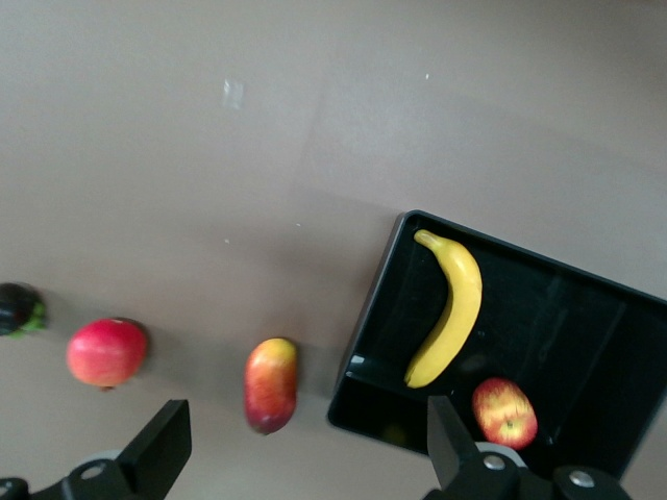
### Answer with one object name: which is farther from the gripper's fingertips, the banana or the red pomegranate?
the red pomegranate

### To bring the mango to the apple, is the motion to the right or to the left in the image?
right

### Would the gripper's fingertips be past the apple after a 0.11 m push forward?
no

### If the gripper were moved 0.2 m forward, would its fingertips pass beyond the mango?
no

